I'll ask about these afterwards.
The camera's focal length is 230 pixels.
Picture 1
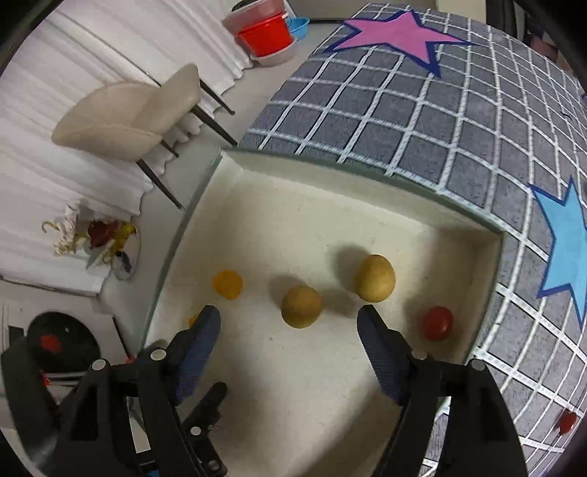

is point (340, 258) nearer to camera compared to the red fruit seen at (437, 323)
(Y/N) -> N
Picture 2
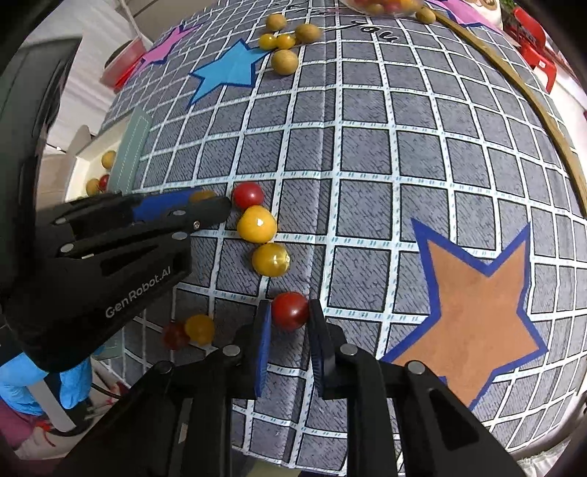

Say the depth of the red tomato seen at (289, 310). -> 10.8 centimetres
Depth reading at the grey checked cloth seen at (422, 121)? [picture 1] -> 14.1 centimetres
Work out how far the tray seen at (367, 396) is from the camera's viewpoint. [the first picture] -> 11.5 centimetres
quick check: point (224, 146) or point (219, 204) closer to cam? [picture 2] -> point (219, 204)
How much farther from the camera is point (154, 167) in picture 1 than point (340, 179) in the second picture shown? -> 106.9 centimetres
